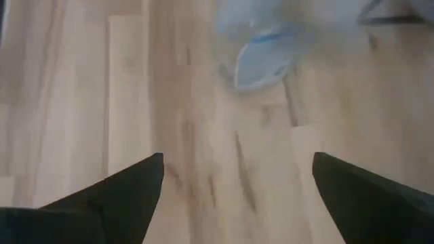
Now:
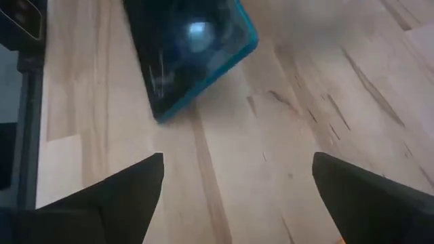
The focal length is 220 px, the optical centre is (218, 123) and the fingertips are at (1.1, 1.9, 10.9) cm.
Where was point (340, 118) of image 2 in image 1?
[211, 197]
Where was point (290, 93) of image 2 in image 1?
[181, 168]
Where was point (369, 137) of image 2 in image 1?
[228, 218]
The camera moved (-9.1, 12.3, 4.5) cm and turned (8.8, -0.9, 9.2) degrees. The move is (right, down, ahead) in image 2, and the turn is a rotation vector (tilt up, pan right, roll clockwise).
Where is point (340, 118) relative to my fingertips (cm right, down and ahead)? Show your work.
In image 1: (211, 197)
Lens distortion: small
Without the rotation = (211, 197) rotated by (-8.8, 0.9, -9.2) degrees = (230, 237)
Disparity in y = 237 - 118 = 119 px
Pixels from centre = 237 - 123 = 114 px
Depth = (focal length * move down - pixels from centre * move ahead) / disparity = (220 * 12.3 - 114 * 4.5) / 119 = (2706 - 513) / 119 = 2193 / 119 = 18.4 cm
Right of the camera = (x - centre x) * depth / focal length = (340 - 218) * 18.4 / 220 = 10.2 cm
Down from the camera = (y - centre y) * depth / focal length = (118 - 123) * 18.4 / 220 = -0.4 cm
Offset = (right, down, depth) - fingertips = (10.2, -0.4, 18.4) - (1.1, 1.9, 10.9) = (9.1, -2.3, 7.5) cm
Between the fingers? no
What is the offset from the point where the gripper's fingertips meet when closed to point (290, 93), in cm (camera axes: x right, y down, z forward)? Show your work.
In image 1: (181, 168)
Lens distortion: small
Without the rotation = (181, 168) rotated by (-8.8, 0.9, -9.2) degrees = (194, 210)
Disparity in y = 210 - 93 = 117 px
Pixels from centre = 210 - 123 = 87 px
Depth = (focal length * move down - pixels from centre * move ahead) / disparity = (220 * 12.3 - 87 * 4.5) / 117 = (2706 - 391.5) / 117 = 2314.5 / 117 = 19.8 cm
Right of the camera = (x - centre x) * depth / focal length = (290 - 218) * 19.8 / 220 = 6.5 cm
Down from the camera = (y - centre y) * depth / focal length = (93 - 123) * 19.8 / 220 = -2.7 cm
Offset = (right, down, depth) - fingertips = (6.5, -2.7, 19.8) - (1.1, 1.9, 10.9) = (5.4, -4.6, 8.9) cm
Between the fingers? no
